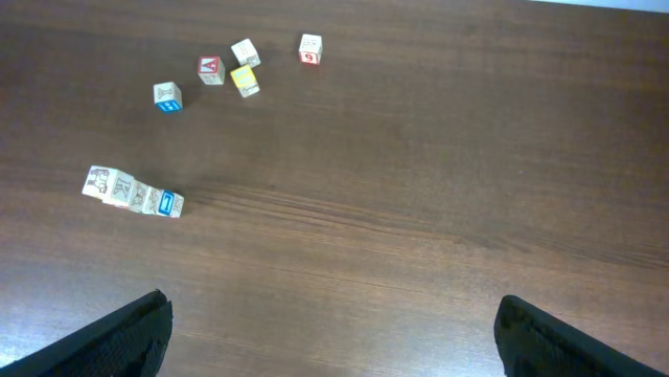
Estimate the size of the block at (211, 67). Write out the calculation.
Physical size: about 4.0 cm
Opposite edges: (211, 57), (211, 84)
Size in pixels = 84 - 57 = 27 px
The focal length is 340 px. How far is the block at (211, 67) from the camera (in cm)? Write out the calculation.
Distance from the camera = focal length * physical size / size in pixels = 340 * 4.0 / 27 = 50.4 cm
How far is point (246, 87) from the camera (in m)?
0.51
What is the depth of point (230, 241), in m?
0.47
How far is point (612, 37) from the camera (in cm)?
54.9
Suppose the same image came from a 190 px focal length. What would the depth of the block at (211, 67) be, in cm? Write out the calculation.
Distance from the camera = focal length * physical size / size in pixels = 190 * 4.0 / 27 = 28.1 cm
